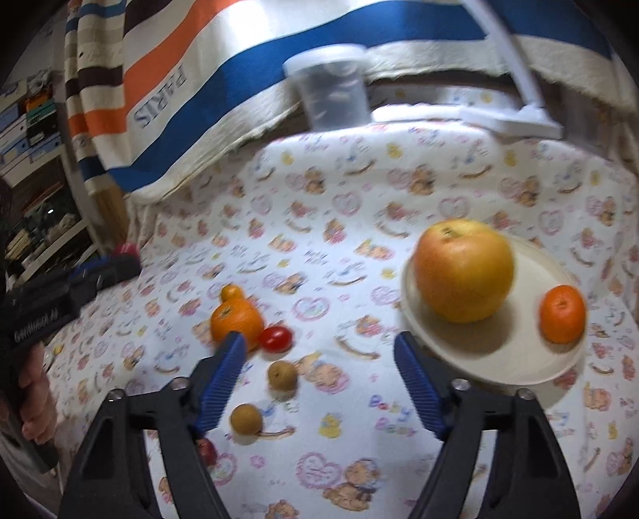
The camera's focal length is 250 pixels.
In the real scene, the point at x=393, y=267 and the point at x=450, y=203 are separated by 4.0 inches, point to point.
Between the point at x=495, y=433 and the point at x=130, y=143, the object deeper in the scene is the point at x=130, y=143.
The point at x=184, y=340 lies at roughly 9.0 inches from the camera.
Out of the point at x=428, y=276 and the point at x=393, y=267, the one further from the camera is the point at x=393, y=267.
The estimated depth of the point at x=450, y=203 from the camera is 9.6 inches.
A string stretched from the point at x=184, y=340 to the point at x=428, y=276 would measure 9.6 inches.
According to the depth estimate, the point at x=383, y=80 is 11.0 inches from the camera.
